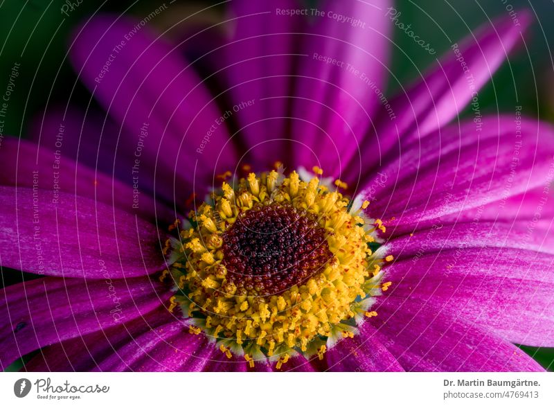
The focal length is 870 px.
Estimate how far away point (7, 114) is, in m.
0.061
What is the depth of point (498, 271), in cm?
6.1
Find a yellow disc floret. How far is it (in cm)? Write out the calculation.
Location: (275, 268)
Edges: (172, 268), (388, 258)
Size in pixels = √((388 − 172)² + (268 − 258)²) = 216 px
Actual size ≈ 1.5 cm
Distance from the camera = focal length × actual size ÷ size in pixels = 870 × 1.5 ÷ 216 = 6.0 cm
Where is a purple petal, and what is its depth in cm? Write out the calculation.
Location: (154, 102)
Edges: (91, 19), (212, 179)
Size in pixels = √((212 − 91)² + (179 − 19)²) = 201 px
Actual size ≈ 1.4 cm
Distance from the camera = focal length × actual size ÷ size in pixels = 870 × 1.4 ÷ 201 = 6.1 cm
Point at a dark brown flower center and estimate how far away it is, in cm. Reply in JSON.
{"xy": [273, 250], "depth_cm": 6.1}
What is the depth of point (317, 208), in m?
0.063
